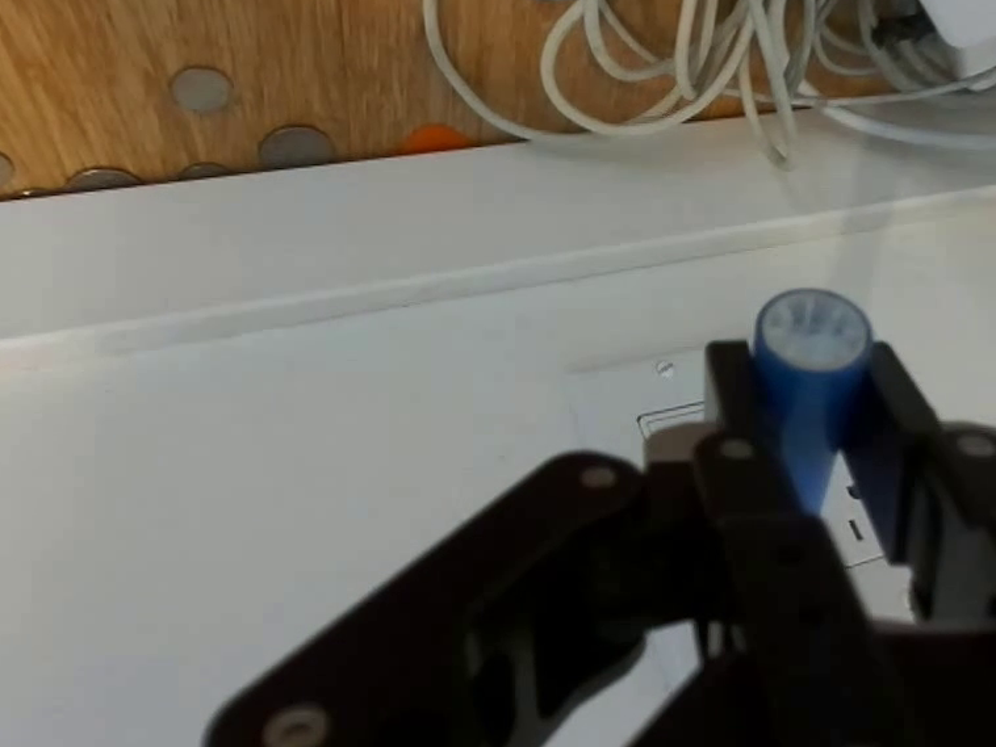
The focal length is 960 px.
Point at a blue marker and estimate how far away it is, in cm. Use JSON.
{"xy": [810, 326], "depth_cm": 15.8}
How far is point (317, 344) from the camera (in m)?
0.318
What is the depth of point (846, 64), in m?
0.382
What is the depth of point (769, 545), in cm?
10.0
